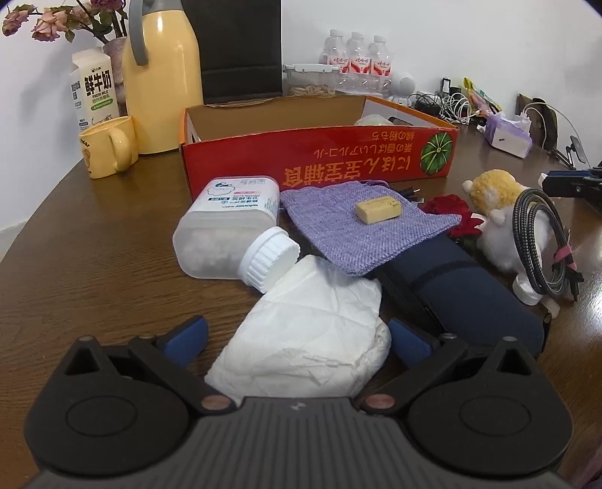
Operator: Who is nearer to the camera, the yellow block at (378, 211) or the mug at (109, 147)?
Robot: yellow block
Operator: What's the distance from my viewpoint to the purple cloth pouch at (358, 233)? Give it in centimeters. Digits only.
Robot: 19.5
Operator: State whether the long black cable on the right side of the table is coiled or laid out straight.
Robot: Coiled
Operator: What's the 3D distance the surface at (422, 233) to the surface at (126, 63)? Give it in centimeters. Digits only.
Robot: 47.7
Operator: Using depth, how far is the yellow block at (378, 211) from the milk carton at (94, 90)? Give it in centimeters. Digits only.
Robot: 53.9
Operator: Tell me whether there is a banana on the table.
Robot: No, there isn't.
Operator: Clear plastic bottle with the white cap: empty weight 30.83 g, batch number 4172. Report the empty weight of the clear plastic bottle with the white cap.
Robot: The clear plastic bottle weighs 30.83 g when empty.
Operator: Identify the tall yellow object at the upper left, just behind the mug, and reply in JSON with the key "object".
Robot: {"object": "jug"}
